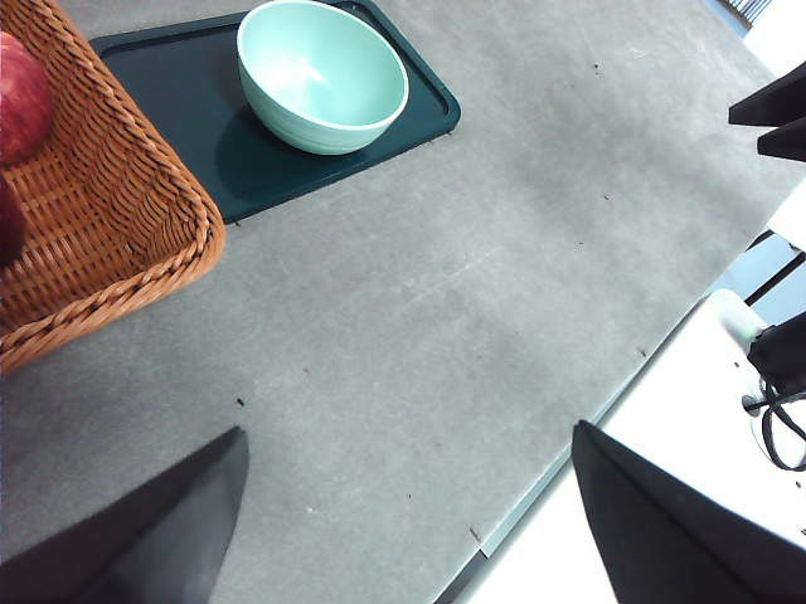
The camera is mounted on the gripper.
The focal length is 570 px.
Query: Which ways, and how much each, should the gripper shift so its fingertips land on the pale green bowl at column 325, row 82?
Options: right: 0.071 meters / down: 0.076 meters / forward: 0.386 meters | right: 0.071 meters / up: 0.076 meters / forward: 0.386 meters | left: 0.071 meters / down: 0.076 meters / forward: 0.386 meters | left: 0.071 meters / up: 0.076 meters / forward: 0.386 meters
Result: left: 0.071 meters / up: 0.076 meters / forward: 0.386 meters
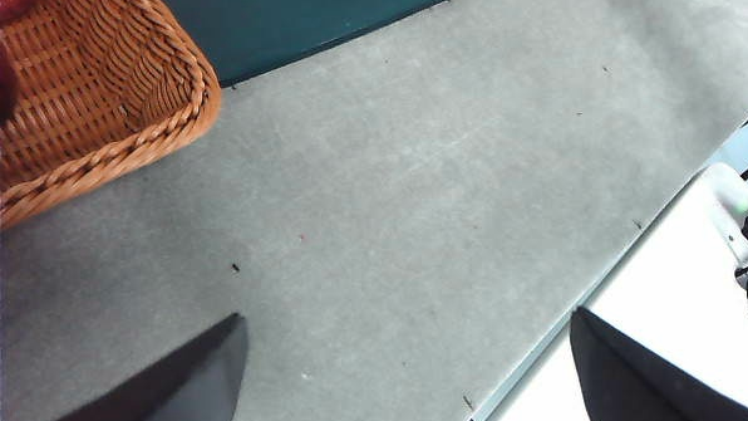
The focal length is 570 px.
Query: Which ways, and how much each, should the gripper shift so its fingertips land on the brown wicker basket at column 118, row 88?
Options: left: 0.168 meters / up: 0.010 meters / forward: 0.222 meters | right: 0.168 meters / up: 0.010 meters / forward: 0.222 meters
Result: left: 0.168 meters / up: 0.010 meters / forward: 0.222 meters
